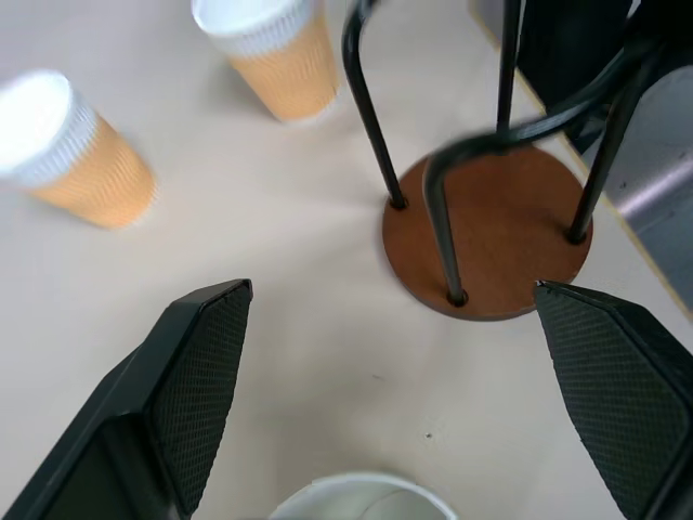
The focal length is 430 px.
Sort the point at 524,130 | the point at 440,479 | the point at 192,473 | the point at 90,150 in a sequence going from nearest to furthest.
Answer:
the point at 192,473
the point at 524,130
the point at 440,479
the point at 90,150

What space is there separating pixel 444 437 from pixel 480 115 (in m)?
0.188

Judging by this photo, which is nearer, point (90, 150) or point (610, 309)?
point (610, 309)

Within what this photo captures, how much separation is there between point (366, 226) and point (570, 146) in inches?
4.85

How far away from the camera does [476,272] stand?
0.702ft

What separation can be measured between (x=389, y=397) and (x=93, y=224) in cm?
25.6

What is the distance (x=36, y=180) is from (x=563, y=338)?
11.05 inches

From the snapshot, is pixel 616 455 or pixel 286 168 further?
pixel 286 168

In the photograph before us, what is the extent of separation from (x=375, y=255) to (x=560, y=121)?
15.8cm

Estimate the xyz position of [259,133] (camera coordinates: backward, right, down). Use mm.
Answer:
(-309, -64, -93)

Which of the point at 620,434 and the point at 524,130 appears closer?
the point at 620,434

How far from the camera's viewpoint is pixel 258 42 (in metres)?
0.230

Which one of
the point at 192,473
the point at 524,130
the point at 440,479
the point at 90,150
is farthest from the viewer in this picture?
the point at 90,150

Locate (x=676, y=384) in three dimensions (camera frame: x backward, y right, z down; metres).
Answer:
(-0.061, 0.047, 0.018)

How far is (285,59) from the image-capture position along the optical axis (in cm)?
24.7

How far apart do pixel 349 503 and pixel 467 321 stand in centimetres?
10.2

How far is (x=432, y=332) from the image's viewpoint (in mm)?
220

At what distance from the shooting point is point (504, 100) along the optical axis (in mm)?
199

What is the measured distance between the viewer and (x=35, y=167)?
236 millimetres

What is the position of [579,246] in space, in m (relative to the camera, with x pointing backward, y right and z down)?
(-0.204, 0.112, -0.007)

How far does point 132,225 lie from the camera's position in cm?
30.8

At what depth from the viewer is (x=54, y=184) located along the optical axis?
0.252 metres

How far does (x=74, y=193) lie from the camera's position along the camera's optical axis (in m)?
0.264
